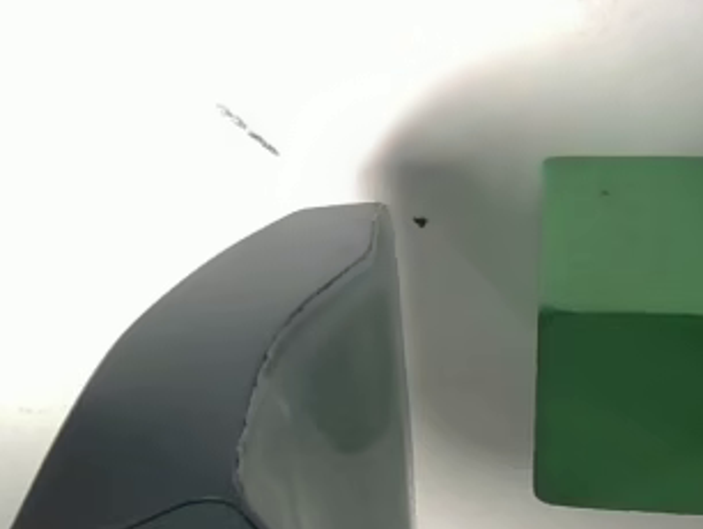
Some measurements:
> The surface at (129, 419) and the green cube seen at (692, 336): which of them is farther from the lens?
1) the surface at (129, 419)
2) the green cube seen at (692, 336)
2
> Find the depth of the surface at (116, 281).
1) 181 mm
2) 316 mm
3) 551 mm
1
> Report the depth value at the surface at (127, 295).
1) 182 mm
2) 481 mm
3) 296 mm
1
